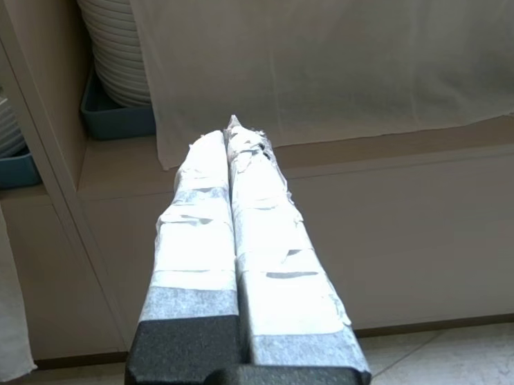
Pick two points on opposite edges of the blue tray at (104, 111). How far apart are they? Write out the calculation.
Physical size: about 8.5 cm
Endpoints: (82, 97), (143, 136)
Size in the image = sqrt((143 - 82)^2 + (136 - 97)^2) = 72 px
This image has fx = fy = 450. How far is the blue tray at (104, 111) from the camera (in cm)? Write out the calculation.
Depth = focal length * physical size / size in the image = 450 * 8.5 / 72 = 53.1 cm
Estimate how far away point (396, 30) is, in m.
0.455
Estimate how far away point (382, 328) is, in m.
0.705
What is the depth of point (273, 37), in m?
0.464
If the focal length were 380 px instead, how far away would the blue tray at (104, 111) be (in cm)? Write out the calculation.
Depth = focal length * physical size / size in the image = 380 * 8.5 / 72 = 44.9 cm
